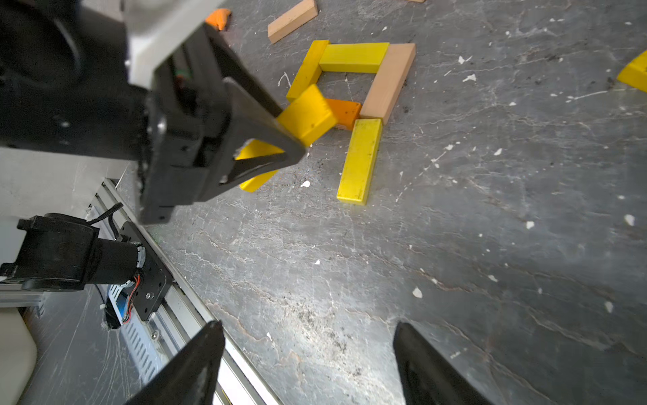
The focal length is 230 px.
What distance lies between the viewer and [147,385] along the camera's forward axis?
0.203ft

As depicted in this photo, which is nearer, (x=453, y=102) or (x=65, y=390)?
(x=453, y=102)

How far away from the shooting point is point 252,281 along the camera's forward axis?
0.277 metres

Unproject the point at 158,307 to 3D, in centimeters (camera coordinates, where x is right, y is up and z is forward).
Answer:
(-23.0, -14.7, 34.0)

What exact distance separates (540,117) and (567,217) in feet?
0.271

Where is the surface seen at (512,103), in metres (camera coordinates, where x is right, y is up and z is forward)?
(0.183, 0.084, 0.205)

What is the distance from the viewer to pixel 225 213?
13.13 inches

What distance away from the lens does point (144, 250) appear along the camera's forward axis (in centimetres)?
37.9

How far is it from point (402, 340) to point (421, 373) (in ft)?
0.046

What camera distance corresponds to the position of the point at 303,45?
365 millimetres

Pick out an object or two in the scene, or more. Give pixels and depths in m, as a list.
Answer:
- table (455,245): 0.194 m

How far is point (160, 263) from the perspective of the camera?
1.181ft

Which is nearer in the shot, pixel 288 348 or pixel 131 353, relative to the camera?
pixel 288 348

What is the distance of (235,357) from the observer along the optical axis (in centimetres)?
25.8

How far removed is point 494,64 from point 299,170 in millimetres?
226

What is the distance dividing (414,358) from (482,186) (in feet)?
0.580

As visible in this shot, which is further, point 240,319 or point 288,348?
point 240,319

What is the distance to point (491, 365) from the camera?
0.163 metres
